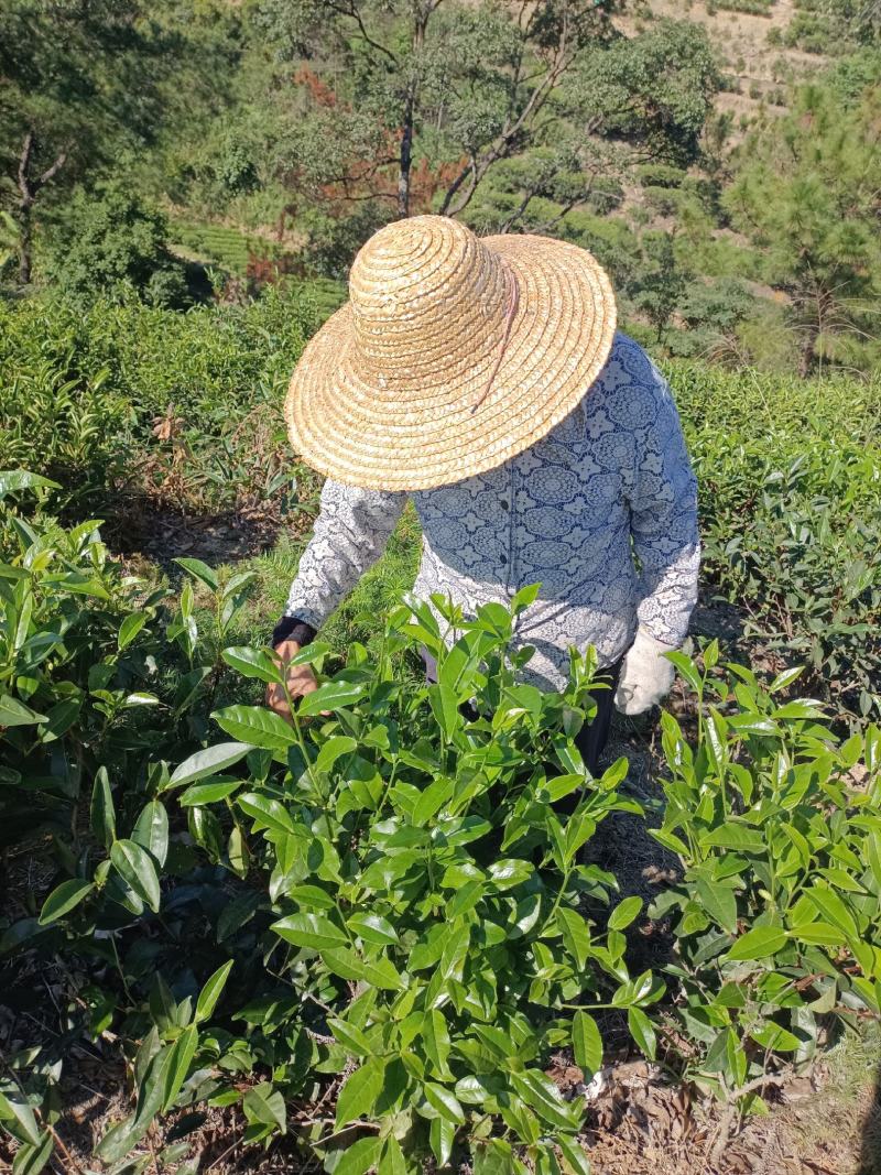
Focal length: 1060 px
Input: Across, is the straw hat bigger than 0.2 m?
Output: yes
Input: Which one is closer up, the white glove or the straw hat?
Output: Depth-wise, of the white glove and the straw hat, the nearer is the straw hat.
